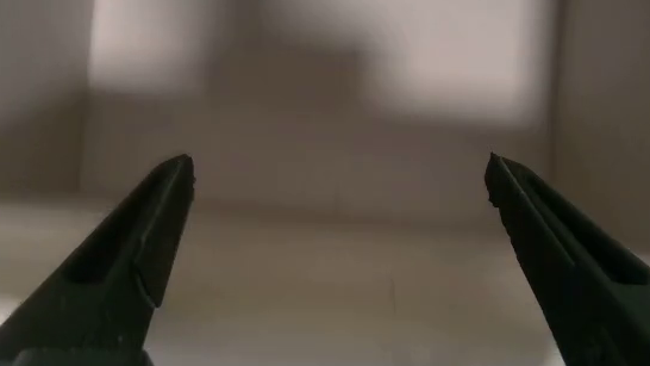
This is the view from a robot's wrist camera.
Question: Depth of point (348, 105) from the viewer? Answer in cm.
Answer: 28.0

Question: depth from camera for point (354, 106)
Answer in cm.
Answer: 28.0

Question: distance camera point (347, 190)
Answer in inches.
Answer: 11.2

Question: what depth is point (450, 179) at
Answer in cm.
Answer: 28.0

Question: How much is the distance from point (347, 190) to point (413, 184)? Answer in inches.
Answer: 1.9

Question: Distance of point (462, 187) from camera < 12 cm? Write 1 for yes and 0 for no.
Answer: 0

